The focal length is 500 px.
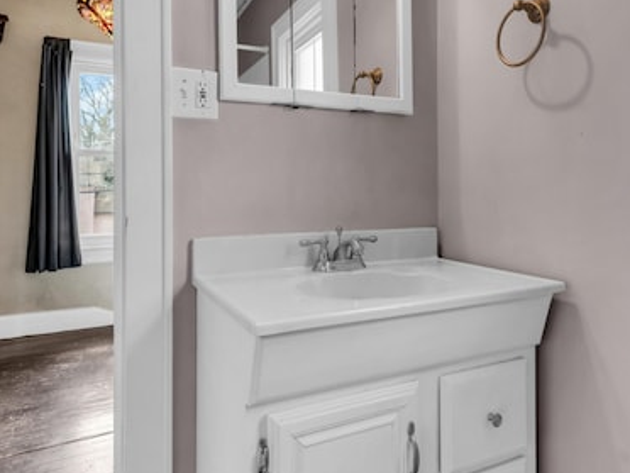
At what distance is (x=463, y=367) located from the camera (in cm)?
115

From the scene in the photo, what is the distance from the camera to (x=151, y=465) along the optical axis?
1.28 metres

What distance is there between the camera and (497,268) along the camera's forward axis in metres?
1.42

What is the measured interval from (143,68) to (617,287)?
1222 millimetres

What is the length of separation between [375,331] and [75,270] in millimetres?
3177

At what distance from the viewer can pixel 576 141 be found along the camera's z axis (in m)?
1.18

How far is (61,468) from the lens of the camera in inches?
74.1

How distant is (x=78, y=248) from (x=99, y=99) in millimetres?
1107

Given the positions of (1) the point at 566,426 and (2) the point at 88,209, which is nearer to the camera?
(1) the point at 566,426

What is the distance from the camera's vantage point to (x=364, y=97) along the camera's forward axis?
4.82 ft

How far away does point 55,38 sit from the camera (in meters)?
3.33

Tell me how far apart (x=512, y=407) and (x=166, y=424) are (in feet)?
2.78

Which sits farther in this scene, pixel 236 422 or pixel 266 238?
pixel 266 238

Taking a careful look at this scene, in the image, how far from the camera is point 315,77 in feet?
4.62

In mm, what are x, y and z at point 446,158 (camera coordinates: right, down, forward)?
(424, -254, 1585)

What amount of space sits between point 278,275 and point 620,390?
85cm

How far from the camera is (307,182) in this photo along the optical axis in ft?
4.68

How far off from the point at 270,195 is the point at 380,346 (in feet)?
1.81

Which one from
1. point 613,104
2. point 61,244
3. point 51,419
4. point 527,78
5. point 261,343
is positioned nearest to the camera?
point 261,343

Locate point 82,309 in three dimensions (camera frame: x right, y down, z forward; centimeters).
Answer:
(-165, 50, 362)

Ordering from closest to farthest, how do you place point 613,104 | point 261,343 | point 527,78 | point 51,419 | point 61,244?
1. point 261,343
2. point 613,104
3. point 527,78
4. point 51,419
5. point 61,244

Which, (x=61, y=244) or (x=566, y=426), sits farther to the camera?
(x=61, y=244)

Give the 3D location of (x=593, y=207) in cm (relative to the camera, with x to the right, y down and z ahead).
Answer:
(65, -7, 116)
